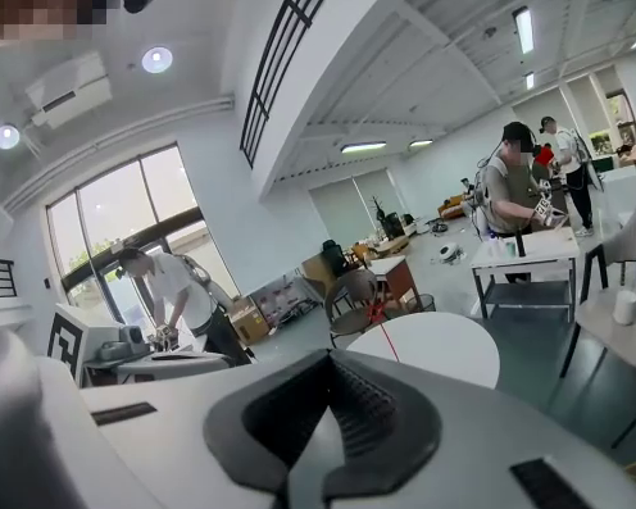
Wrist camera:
- What's the depth of the surface at (326,240) in this frame? Answer in a sentence.
- The range from the camera to the surface at (326,240) is 4.87 meters.
- Tell me which of the surface at (255,354) and the surface at (444,141) sits nearer to the lens. Answer in a sentence.
- Comparing the surface at (255,354) with the surface at (444,141), the nearer to the camera is the surface at (255,354).
- Estimate the distance between the camera and the surface at (426,91). Answer in a sentence.
- From where the picture was taken, the surface at (426,91) is about 2.45 meters away.
- what is distance of the surface at (313,257) to the camera
Answer in a sentence.
- Relative to the camera, the surface at (313,257) sits at a depth of 4.61 meters.
- Let me know the depth of the surface at (404,81). Answer in a sentence.
- Looking through the camera, the surface at (404,81) is about 2.10 meters away.
- What's the camera's distance to the surface at (245,253)? Answer in a sentence.
- In camera coordinates, the surface at (245,253) has a depth of 4.11 meters.
- distance from the surface at (313,257) to the surface at (444,141)? Answer in a sentence.
- distance from the surface at (313,257) to the surface at (444,141) is roughly 4.92 meters
- If you measured straight from the surface at (404,81) to the surface at (245,253) with a ruler, what would you get? Answer in a sentence.
- As the crow flies, the surface at (404,81) to the surface at (245,253) is 4.26 meters.
